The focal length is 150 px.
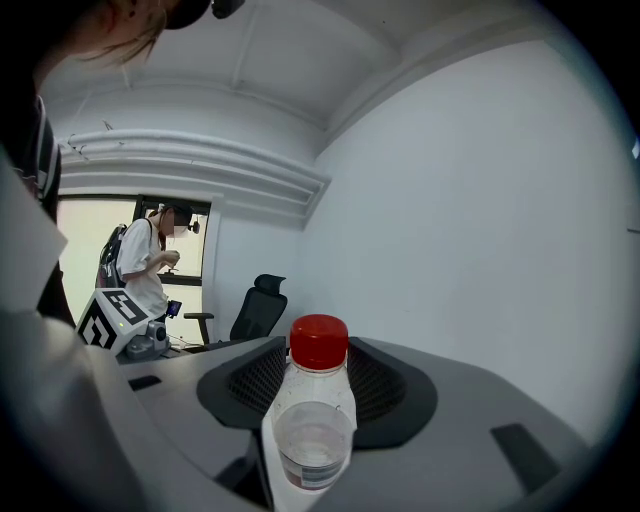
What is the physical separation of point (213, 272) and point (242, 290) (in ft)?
1.150

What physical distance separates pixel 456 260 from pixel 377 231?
474 mm

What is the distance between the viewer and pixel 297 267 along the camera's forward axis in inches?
70.40

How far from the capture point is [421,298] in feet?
2.072

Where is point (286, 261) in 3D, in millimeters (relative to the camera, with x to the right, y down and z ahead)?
(-362, -3, 1722)

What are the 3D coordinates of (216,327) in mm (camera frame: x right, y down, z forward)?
(-1076, 697, 1362)

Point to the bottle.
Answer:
(312, 430)

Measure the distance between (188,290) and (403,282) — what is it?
80.77 inches

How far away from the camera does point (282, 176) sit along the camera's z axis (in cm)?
132.5

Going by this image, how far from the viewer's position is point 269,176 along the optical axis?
133.1 centimetres

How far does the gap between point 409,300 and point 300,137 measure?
212.8cm

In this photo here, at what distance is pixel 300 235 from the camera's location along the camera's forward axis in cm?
178.8

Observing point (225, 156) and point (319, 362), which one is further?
point (225, 156)

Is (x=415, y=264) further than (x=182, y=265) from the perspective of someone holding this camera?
No

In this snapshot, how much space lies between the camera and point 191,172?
114.5cm

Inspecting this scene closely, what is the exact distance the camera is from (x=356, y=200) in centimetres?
106.6

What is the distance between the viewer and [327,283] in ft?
4.218

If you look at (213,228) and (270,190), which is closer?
(213,228)
